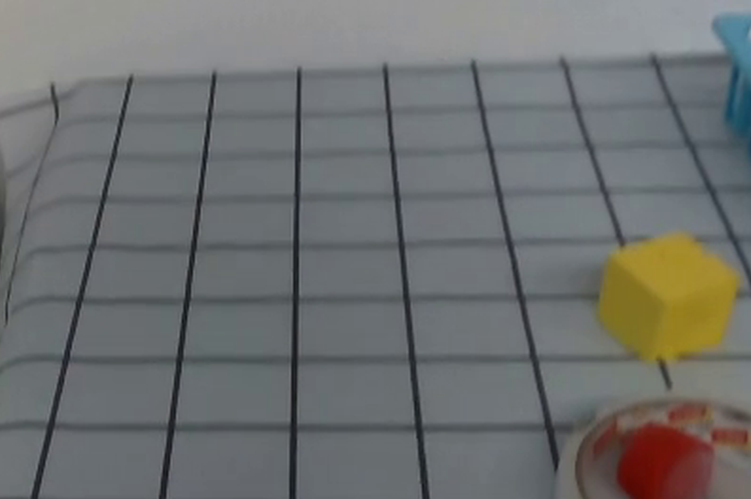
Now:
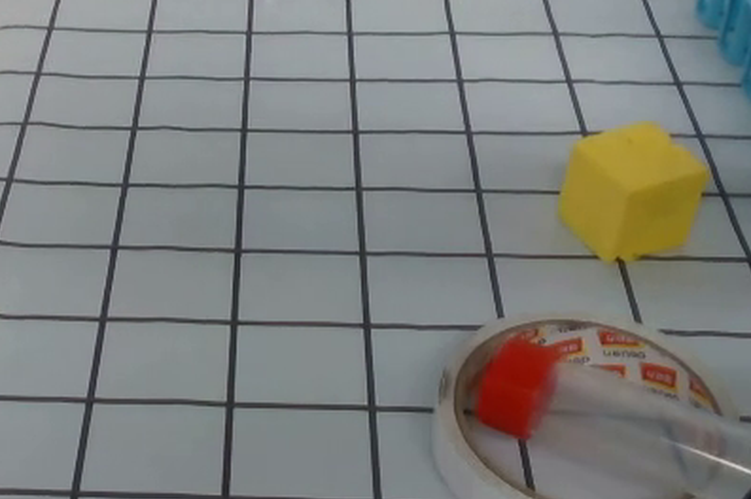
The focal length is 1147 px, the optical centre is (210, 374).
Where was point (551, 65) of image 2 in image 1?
[586, 176]
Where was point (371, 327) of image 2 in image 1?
[423, 429]
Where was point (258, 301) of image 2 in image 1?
[315, 407]
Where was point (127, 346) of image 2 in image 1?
[195, 453]
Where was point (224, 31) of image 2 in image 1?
[274, 154]
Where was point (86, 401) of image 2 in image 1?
out of view
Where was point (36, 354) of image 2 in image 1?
[110, 461]
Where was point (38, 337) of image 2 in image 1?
[112, 445]
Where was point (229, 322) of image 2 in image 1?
[289, 428]
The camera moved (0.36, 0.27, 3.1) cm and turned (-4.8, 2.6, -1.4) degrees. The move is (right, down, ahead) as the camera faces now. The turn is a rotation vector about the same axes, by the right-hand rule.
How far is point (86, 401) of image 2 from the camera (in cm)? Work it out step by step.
In image 1: out of view, so can't triangulate
Estimated depth ≈ 41.5 cm
